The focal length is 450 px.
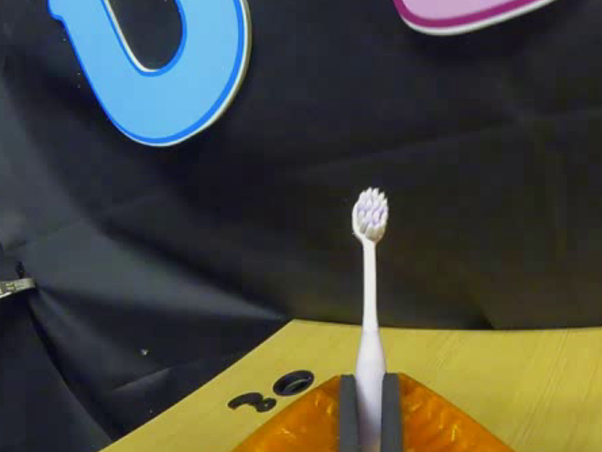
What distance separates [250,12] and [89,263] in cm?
57.9

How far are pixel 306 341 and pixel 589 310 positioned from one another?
0.36 metres

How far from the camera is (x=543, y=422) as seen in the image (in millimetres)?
277

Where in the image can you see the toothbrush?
[369, 297]

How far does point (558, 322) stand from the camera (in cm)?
34.8

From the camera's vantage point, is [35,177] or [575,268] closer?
[575,268]

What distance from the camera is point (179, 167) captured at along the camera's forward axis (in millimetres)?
462

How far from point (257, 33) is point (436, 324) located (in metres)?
0.37

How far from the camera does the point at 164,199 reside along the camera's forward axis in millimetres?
521

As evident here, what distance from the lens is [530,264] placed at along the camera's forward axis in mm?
318

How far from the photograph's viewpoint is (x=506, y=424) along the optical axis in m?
0.30

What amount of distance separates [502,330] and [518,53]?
32.7 cm

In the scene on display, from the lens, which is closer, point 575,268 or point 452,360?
point 575,268

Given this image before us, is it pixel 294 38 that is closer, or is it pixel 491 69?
pixel 491 69

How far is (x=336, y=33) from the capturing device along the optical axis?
26.7cm

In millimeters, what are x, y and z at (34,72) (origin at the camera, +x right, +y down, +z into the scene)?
(-399, -237, 512)

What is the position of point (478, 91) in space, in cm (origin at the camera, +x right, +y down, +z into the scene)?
(11.0, -9.4, 24.3)

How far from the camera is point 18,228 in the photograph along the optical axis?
72.2 centimetres
